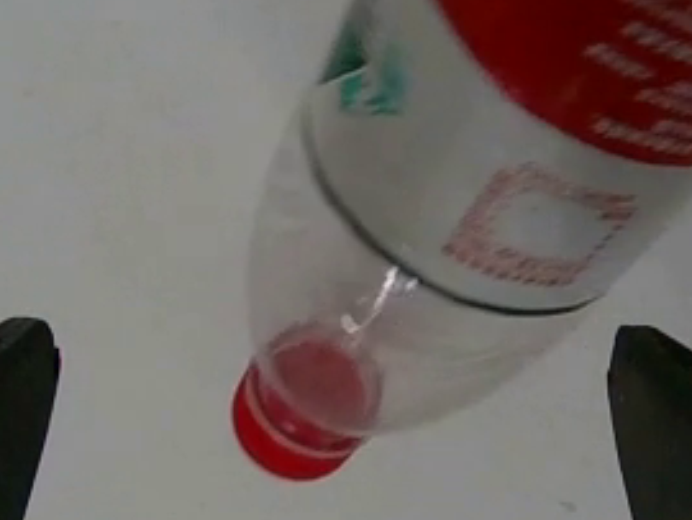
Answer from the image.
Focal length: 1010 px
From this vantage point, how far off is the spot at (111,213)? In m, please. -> roughly 0.263 meters
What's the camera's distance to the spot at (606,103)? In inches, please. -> roughly 4.9 inches
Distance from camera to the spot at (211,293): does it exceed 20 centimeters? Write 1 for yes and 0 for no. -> 1
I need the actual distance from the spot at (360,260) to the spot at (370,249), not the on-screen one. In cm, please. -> roughly 0.4 centimeters
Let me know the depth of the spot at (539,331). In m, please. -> roughly 0.164 meters
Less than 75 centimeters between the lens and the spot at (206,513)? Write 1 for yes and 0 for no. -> 1
